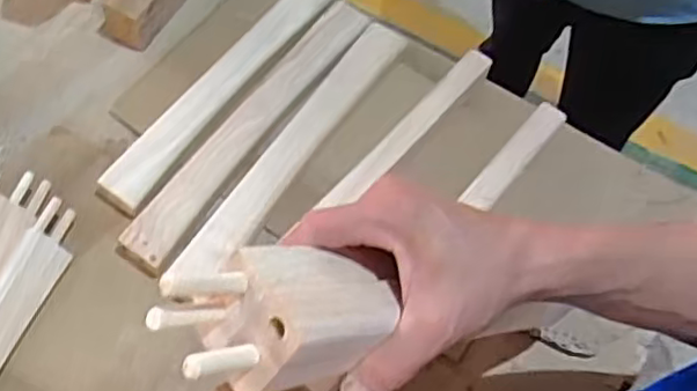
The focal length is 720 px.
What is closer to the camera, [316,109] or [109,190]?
[109,190]

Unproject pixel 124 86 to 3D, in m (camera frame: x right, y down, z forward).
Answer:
(-0.242, -0.117, 0.736)

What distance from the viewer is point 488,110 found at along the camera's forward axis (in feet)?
2.742

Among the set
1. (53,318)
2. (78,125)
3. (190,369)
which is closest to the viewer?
(190,369)

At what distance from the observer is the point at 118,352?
25.22 inches

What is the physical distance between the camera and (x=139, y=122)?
73.1 centimetres

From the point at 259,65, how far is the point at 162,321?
482mm

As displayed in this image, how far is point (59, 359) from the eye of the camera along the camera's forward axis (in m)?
0.622

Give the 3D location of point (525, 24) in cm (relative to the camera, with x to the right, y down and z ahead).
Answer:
(31.0, -31.4, 134.7)

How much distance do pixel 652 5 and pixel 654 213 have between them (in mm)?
314

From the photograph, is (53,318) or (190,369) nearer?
(190,369)

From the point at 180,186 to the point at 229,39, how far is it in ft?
0.627

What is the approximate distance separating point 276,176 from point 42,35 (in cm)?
31.9

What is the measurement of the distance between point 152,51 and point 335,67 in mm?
203

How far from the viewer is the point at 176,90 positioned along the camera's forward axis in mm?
757

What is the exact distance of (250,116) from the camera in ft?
2.426

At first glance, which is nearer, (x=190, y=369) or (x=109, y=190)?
(x=190, y=369)

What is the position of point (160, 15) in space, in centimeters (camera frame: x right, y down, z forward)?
(-21.1, -20.0, 76.3)

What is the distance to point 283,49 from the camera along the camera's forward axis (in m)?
0.759

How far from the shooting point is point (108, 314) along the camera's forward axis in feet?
2.127

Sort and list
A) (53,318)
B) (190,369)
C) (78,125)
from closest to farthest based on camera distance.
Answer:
(190,369), (53,318), (78,125)

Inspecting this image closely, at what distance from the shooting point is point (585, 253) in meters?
0.405

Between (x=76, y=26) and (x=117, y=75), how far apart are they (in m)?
0.084
